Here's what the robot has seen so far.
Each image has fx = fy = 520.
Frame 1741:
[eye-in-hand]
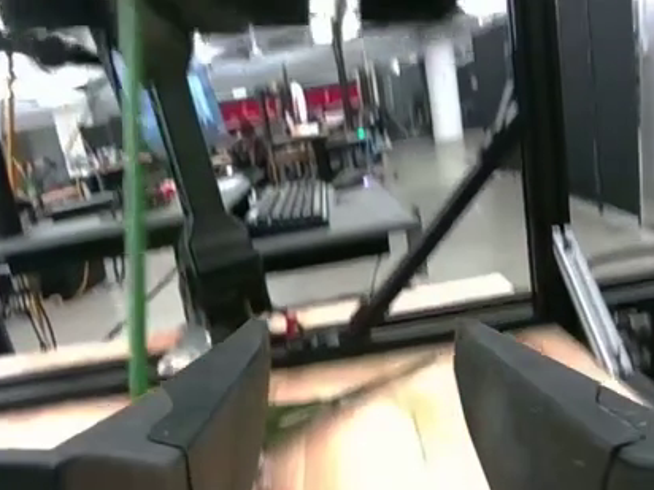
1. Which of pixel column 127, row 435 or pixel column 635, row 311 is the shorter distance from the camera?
Pixel column 127, row 435.
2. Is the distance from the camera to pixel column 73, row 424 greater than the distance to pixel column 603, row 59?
No.
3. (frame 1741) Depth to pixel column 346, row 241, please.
0.893 meters.
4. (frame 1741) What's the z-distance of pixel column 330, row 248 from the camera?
0.892 meters.
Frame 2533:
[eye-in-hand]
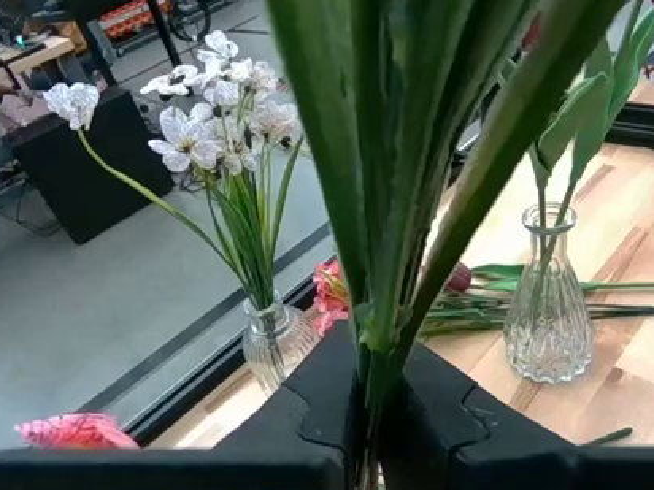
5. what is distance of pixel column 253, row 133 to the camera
0.331 meters.
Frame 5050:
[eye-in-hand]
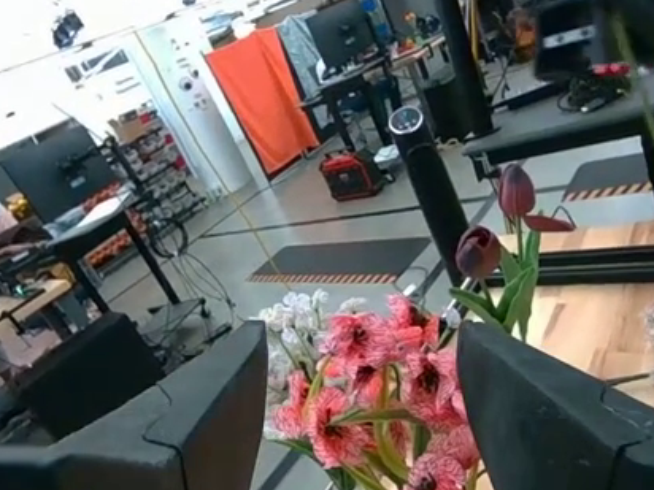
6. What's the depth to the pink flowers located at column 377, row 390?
0.211 meters.
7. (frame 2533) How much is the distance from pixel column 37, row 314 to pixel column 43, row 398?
0.541 meters.
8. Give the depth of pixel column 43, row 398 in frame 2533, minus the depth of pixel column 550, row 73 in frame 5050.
1.343 meters.
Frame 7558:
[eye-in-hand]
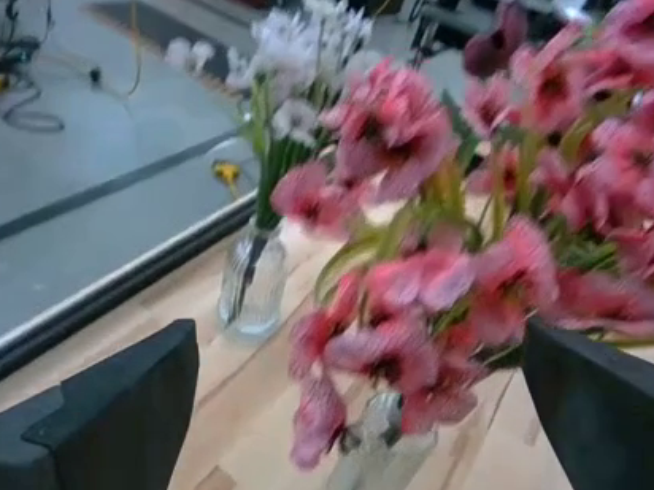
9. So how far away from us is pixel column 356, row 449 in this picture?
0.357 meters.
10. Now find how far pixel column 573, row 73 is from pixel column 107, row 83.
2.840 meters.
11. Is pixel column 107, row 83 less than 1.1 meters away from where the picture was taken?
No.
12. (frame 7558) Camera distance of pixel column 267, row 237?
0.461 meters.
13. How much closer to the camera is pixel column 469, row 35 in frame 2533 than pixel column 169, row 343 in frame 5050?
3.326 meters.
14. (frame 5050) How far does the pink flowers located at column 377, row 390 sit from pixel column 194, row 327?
3.493 meters.
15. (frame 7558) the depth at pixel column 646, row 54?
0.178 meters.
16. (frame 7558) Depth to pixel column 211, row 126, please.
2.515 meters.
